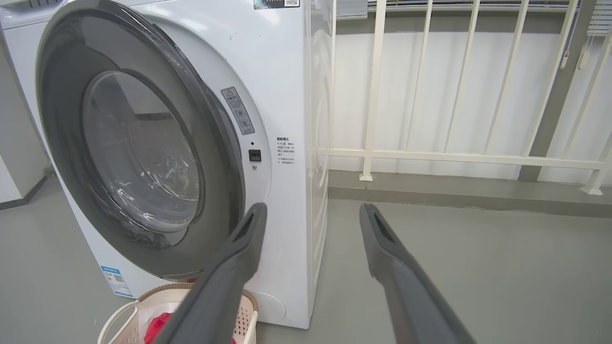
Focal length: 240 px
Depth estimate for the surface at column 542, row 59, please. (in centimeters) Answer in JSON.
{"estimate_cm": 110.5}
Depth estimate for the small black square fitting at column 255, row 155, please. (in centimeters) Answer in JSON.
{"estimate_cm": 45.4}
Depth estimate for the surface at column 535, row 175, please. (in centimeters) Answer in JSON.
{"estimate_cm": 132.8}
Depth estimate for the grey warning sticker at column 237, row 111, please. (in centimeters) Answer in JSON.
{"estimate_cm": 42.7}
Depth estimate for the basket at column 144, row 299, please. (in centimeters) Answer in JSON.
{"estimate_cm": 56.8}
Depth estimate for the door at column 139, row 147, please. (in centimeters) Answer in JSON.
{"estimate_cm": 53.8}
